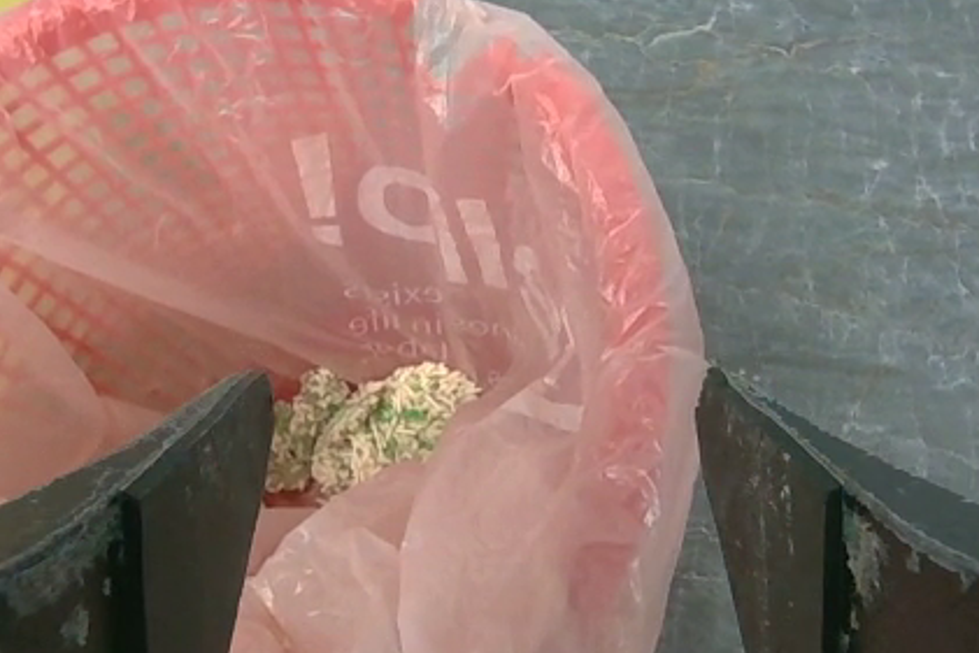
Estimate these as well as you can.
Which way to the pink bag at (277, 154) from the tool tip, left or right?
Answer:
Left, no doubt.
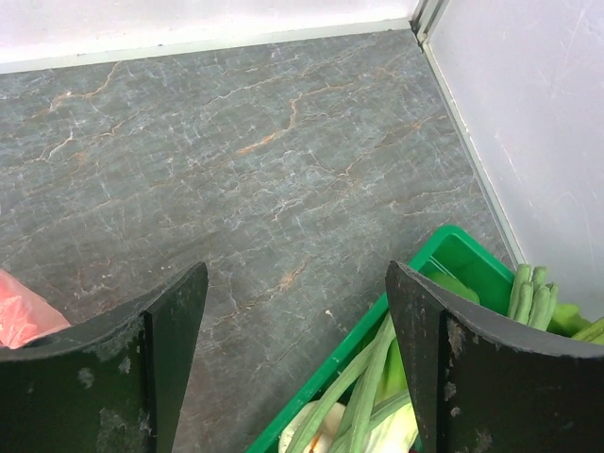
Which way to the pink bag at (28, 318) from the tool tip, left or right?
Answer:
Left, no doubt.
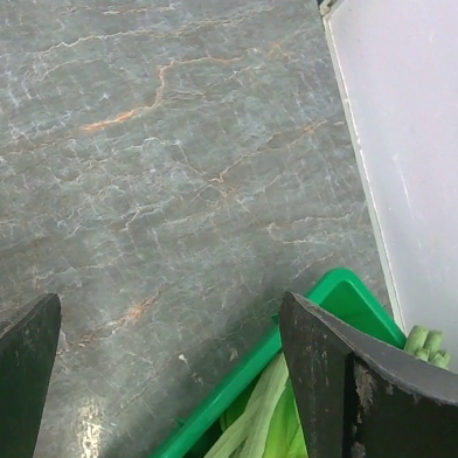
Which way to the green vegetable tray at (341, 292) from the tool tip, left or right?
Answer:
Right, no doubt.
